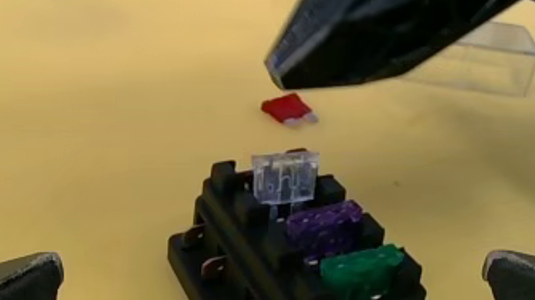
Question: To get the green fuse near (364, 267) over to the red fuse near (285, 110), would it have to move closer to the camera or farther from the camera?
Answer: Farther

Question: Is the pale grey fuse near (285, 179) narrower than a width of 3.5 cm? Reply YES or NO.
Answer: YES

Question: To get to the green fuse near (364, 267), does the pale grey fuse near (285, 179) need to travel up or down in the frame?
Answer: Down

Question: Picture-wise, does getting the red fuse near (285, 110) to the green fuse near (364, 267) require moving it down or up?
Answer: Down

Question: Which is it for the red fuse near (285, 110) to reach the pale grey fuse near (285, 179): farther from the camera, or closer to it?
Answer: Closer

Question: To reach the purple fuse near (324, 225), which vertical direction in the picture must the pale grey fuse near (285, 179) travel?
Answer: Down

